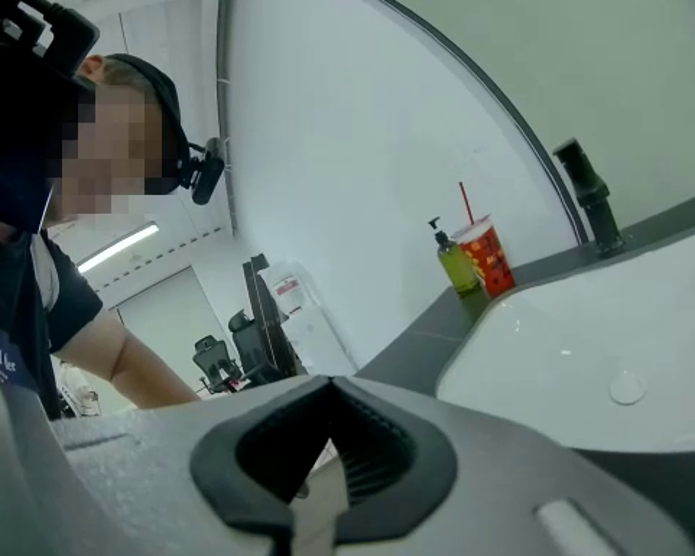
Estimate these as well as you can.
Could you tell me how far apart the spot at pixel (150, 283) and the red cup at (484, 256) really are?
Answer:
Somewhere around 468 centimeters.
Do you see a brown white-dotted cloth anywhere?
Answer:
No.
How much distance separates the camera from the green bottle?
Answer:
The depth is 46 centimeters.
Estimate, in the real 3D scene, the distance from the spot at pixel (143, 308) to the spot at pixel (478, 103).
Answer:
Roughly 487 centimeters in a straight line.
